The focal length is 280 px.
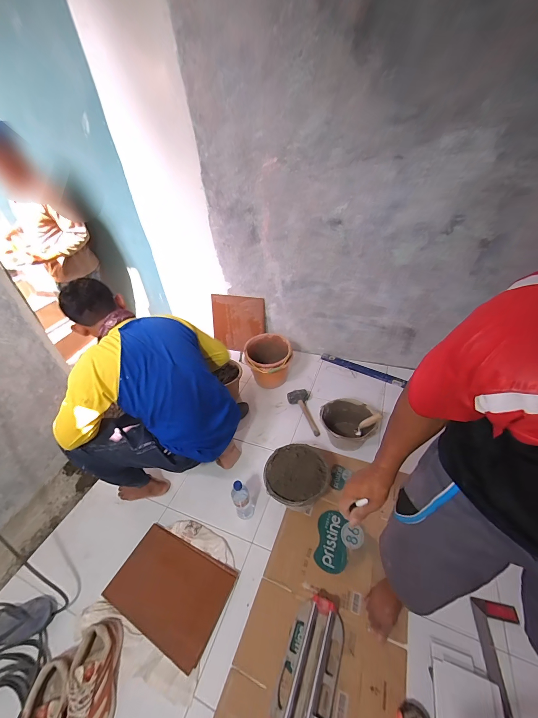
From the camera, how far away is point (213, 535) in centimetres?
108.4

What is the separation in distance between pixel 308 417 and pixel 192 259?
4.259 feet

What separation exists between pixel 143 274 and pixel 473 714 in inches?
100.77

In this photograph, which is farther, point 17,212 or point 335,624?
point 17,212

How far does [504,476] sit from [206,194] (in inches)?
68.72

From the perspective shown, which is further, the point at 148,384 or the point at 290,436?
the point at 290,436

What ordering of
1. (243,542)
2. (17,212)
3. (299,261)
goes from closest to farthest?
(243,542), (299,261), (17,212)

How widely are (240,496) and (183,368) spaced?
20.92 inches

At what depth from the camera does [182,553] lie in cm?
102.8

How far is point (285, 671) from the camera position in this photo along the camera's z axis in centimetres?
79.9

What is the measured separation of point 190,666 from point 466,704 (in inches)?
29.00

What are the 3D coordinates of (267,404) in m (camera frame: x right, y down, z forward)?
(-0.008, 0.259, 1.611)

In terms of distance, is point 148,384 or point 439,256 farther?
point 439,256

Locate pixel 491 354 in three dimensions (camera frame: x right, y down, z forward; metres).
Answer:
(0.171, -0.003, 0.217)

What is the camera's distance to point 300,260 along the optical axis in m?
1.571

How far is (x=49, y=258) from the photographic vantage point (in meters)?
1.760

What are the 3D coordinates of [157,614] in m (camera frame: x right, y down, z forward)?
(-0.354, 0.813, 0.898)

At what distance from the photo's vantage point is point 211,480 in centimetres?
126.6

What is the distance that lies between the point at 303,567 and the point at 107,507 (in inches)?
33.78

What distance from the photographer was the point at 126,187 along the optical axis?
68.37 inches

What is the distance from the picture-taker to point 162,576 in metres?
0.971

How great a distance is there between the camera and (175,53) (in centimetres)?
125.6

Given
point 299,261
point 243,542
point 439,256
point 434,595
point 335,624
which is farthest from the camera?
point 299,261
